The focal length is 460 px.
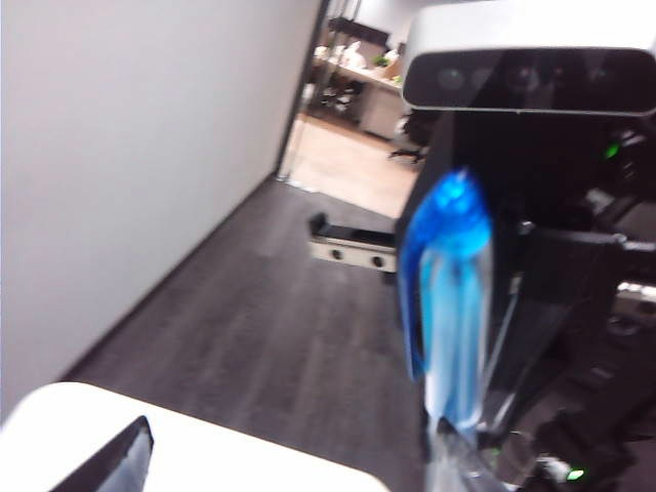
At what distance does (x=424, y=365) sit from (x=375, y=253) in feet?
0.351

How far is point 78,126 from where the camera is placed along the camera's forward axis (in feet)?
3.594

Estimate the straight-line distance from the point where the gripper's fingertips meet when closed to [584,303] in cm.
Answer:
11.2

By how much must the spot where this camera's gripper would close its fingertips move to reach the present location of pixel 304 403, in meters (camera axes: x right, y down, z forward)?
(-0.116, 0.577, 1.740)

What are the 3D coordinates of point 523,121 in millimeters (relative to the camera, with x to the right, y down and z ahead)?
(63, -42, 157)

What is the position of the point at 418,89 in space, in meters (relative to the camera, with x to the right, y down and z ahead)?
(0.025, -0.049, 0.145)

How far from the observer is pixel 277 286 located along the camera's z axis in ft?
8.333

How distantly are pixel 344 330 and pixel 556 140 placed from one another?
89.06 inches

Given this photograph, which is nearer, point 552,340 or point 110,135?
point 552,340

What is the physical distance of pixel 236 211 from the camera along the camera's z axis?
321.4 centimetres

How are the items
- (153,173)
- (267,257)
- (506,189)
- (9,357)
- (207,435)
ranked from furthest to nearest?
(267,257) → (153,173) → (9,357) → (207,435) → (506,189)

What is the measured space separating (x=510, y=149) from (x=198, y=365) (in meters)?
1.833

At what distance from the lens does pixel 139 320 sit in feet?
6.354

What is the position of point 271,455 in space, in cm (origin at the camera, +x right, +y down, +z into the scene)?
(-8.4, 26.7, 59.8)

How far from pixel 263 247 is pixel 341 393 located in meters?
1.204

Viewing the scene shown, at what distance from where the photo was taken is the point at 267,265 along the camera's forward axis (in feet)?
8.847

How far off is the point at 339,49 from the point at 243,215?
2063 millimetres

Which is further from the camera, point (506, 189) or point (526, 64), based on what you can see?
point (506, 189)

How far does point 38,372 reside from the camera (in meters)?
1.320

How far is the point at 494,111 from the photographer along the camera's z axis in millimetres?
143

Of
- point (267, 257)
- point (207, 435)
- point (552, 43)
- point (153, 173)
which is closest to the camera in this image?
point (552, 43)

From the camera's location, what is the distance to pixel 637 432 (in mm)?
425

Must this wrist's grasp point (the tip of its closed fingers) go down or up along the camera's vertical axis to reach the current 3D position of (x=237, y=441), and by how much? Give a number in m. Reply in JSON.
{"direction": "down", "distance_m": 0.212}

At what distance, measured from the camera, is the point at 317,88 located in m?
4.514

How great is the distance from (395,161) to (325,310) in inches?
111.96

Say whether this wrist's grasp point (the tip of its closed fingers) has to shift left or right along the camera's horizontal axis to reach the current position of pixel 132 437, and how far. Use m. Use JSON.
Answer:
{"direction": "left", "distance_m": 0.028}

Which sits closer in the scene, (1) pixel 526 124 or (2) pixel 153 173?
(1) pixel 526 124
